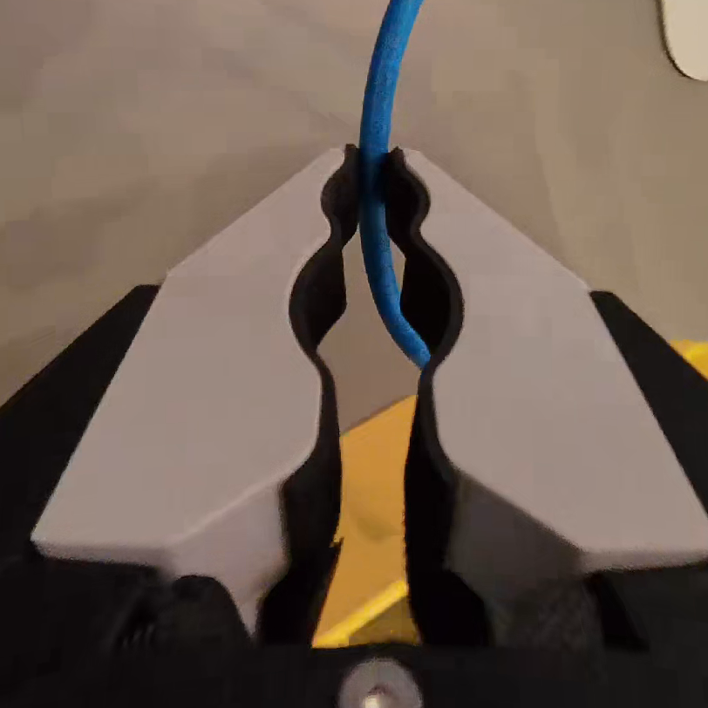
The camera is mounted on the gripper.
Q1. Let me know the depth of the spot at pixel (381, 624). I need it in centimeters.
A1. 32.7

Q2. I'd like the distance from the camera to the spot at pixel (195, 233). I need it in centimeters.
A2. 24.9

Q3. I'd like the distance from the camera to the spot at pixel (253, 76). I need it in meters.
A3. 0.244

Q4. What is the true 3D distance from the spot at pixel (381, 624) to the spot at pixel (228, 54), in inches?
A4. 9.6

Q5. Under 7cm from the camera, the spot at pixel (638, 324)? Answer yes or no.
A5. No.

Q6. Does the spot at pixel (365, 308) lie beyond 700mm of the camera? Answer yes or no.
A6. No.

